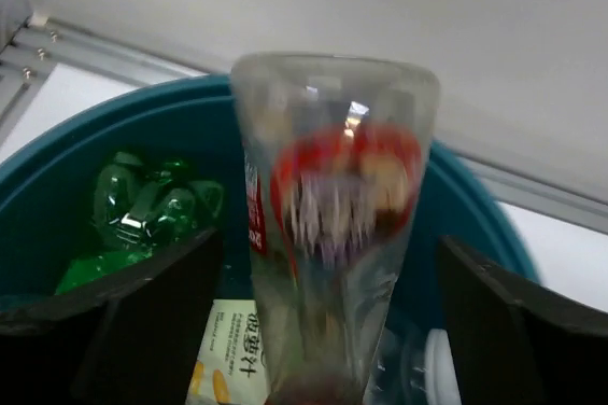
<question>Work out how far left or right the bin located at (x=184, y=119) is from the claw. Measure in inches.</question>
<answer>2.6 inches to the left</answer>
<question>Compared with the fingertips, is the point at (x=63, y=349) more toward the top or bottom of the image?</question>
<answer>bottom</answer>
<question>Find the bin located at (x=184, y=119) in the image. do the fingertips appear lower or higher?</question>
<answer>lower</answer>
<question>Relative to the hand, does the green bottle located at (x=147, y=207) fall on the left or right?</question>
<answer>left</answer>
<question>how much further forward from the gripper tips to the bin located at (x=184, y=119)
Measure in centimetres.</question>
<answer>about 6.4 centimetres</answer>
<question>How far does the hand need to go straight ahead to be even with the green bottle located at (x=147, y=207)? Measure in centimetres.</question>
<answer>about 2.5 centimetres</answer>
